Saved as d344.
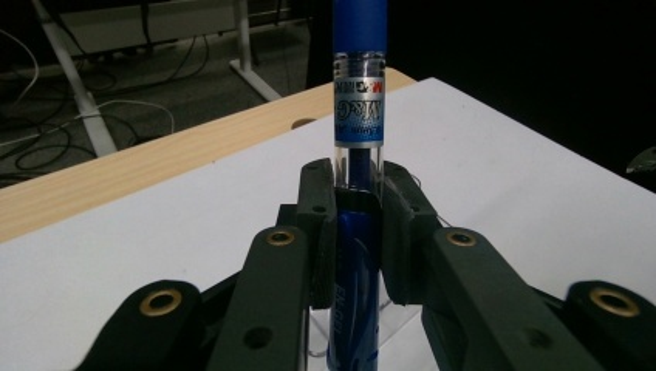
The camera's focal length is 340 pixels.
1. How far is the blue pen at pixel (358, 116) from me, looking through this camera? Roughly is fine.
I'd estimate 9 centimetres.
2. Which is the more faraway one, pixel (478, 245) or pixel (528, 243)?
Pixel (528, 243) is deeper.
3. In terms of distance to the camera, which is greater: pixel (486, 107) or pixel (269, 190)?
The more distant is pixel (486, 107).
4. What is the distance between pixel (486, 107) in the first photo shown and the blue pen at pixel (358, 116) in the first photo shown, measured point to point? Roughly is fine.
I get 49 centimetres.
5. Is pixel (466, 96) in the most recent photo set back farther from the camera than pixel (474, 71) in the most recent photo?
No
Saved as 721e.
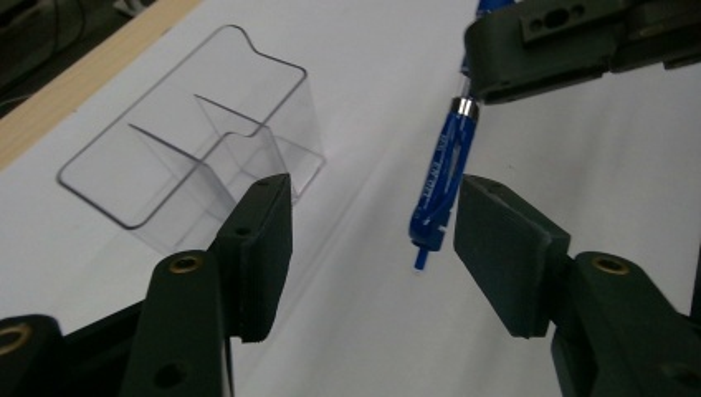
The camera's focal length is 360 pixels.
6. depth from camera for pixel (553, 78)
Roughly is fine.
Its depth is about 12 centimetres.
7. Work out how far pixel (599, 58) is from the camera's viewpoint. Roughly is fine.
Close to 10 centimetres.
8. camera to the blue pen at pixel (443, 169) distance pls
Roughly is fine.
It's roughly 13 centimetres from the lens.
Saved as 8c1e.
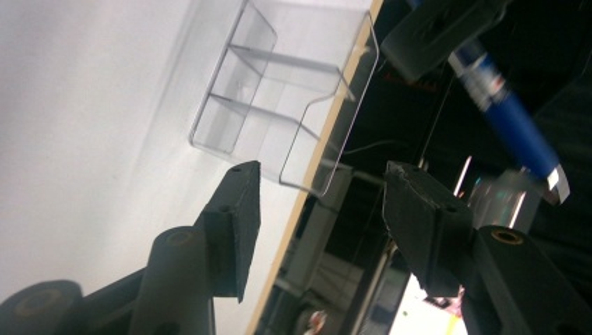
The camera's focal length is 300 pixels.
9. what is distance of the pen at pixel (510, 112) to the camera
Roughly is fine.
Around 13 centimetres.
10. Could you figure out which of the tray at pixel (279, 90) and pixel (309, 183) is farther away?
Pixel (309, 183), I'd say.
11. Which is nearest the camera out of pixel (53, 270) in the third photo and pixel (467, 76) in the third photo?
Pixel (467, 76) in the third photo is closer to the camera.
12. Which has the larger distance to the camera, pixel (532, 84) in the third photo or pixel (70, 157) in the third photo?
The more distant is pixel (532, 84) in the third photo.
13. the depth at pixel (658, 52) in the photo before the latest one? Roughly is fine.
Roughly 11 centimetres.
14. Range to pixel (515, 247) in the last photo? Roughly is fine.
Roughly 6 centimetres from the viewpoint.
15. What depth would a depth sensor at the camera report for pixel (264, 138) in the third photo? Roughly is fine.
I'd estimate 21 centimetres.
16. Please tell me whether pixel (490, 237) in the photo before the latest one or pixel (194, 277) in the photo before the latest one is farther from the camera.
Pixel (490, 237) in the photo before the latest one, by depth.
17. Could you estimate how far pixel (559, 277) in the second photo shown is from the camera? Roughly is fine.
8 centimetres from the camera.
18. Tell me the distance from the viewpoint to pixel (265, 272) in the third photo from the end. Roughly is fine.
Somewhere near 6 centimetres.
